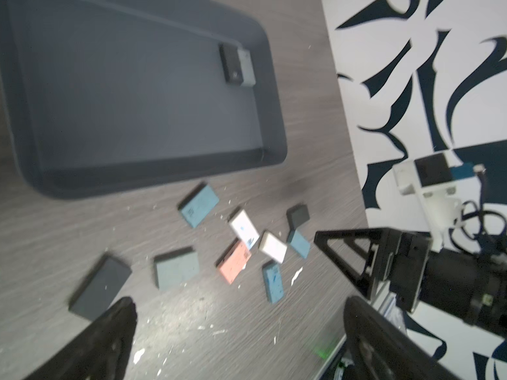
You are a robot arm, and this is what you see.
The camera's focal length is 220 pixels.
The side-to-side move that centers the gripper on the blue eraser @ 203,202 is 4 cm left.
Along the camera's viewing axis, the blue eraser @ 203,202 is 25 cm out.
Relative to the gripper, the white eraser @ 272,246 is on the right.
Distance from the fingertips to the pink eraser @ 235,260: 18 cm.
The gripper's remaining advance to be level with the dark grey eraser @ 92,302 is 6 cm.
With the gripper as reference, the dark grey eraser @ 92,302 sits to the left.
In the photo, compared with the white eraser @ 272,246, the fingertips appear lower.
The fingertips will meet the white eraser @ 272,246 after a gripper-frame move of 5 cm right, 13 cm down and 18 cm forward.
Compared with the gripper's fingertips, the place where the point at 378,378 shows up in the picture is lower.
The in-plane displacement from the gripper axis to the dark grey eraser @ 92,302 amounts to 12 cm left and 8 cm down.
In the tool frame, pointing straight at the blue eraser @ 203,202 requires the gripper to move down.
